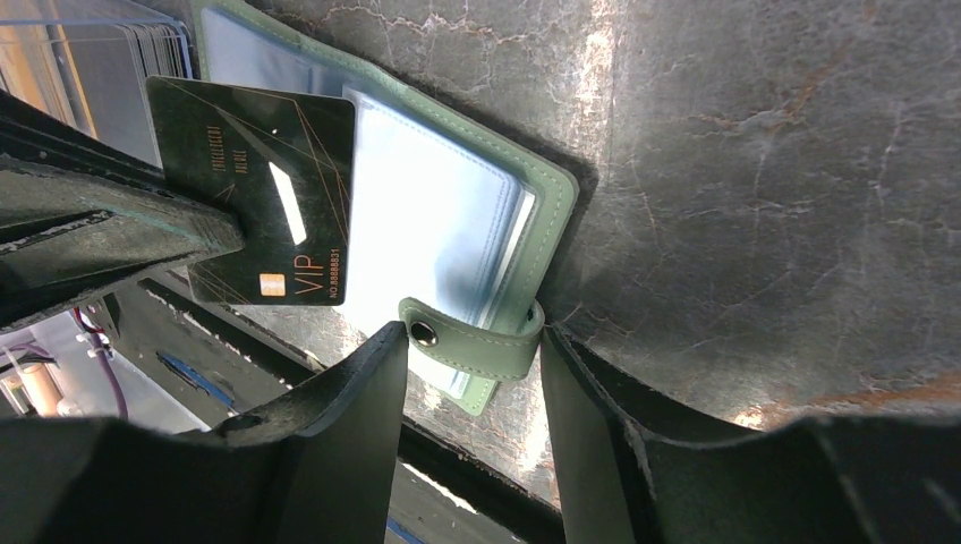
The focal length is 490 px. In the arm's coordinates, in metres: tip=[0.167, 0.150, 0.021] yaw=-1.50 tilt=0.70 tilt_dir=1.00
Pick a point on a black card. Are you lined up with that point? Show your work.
Black card: pixel (255, 144)
Going straight down, the gripper lands at: (474, 330)
Gap right in the image ≈ -0.067 m
Gap up in the image ≈ 0.052 m
Image right, in the arm's axes = (cos(yaw), sin(yaw)) = (cos(-1.50), sin(-1.50)) = (0.071, -0.997)
Image up, in the arm's axes = (-sin(yaw), cos(yaw)) = (0.997, 0.071)
Move = gap right × image right + gap up × image up = -0.067 × (0.071, -0.997) + 0.052 × (0.997, 0.071) = (0.047, 0.070) m
Goal = tip + move = (0.167, 0.150) + (0.047, 0.070) = (0.214, 0.220) m
Distance to move = √(0.047² + 0.070²) = 0.084 m
Lined up (within 0.02 m)? 0.084 ≥ 0.02, so no
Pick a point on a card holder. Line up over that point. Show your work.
Card holder: pixel (475, 334)
Going straight down, the gripper lands at: (474, 330)
Gap right in the image ≈ 0.005 m
Gap up in the image ≈ 0.004 m
Image right, in the arm's axes = (cos(yaw), sin(yaw)) = (cos(-1.50), sin(-1.50)) = (0.071, -0.997)
Image up, in the arm's axes = (-sin(yaw), cos(yaw)) = (0.997, 0.071)
Move = gap right × image right + gap up × image up = 0.005 × (0.071, -0.997) + 0.004 × (0.997, 0.071) = (0.004, -0.005) m
Goal = tip + move = (0.167, 0.150) + (0.004, -0.005) = (0.171, 0.145) m
Distance to move = √(0.004² + (-0.005)²) = 0.006 m
Lined up before the move (within 0.02 m)? 0.006 < 0.02, so yes
